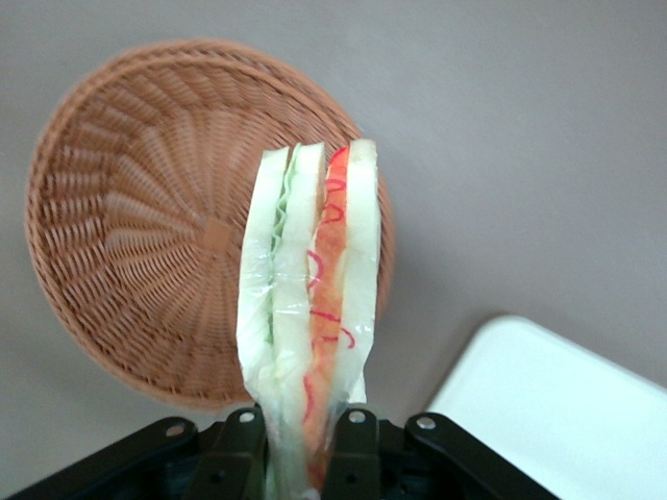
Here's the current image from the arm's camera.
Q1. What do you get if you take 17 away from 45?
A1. 28

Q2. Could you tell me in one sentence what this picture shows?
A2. A black gripper holds a wrapped sandwich above a grey surface, with a round wicker basket behind it and a white object with a rounded corner to the right.

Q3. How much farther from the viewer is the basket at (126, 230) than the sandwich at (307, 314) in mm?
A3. 220 mm

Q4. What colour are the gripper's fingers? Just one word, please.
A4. Black

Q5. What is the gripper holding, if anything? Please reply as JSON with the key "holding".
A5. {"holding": "sandwich"}

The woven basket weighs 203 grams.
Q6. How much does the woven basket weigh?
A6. 203 grams

